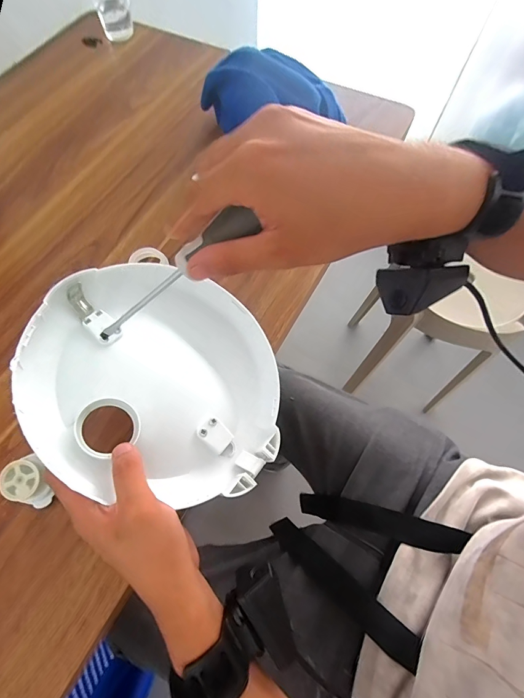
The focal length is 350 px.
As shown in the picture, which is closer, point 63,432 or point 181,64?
point 63,432

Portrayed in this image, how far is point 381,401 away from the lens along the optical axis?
1.126m

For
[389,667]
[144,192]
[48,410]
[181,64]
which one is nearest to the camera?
[48,410]

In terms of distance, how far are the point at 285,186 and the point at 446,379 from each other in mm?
1011

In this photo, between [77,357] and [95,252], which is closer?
[77,357]

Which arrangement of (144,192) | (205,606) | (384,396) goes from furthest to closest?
1. (384,396)
2. (144,192)
3. (205,606)

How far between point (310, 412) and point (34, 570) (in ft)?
1.240

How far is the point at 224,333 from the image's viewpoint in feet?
1.127

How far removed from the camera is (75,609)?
0.815 feet

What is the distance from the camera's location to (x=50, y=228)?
0.431 m

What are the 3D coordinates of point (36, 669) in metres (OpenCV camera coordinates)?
(-0.169, 0.242, 0.229)

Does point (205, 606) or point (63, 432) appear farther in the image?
point (63, 432)

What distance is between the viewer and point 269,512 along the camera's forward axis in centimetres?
87.3

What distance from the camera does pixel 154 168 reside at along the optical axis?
0.487m

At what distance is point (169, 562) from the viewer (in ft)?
0.699

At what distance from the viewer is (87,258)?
40.6 centimetres

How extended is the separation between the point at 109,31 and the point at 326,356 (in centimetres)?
89.0

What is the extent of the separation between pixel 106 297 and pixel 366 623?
41.6 centimetres

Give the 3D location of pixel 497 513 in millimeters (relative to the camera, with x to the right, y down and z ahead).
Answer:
(267, 191, 401)

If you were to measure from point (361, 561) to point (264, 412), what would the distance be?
240 millimetres

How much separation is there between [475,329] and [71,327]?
2.338 ft

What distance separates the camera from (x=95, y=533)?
21.6 cm

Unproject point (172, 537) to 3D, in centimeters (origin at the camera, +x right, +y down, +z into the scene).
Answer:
(-6.2, 13.0, 22.2)
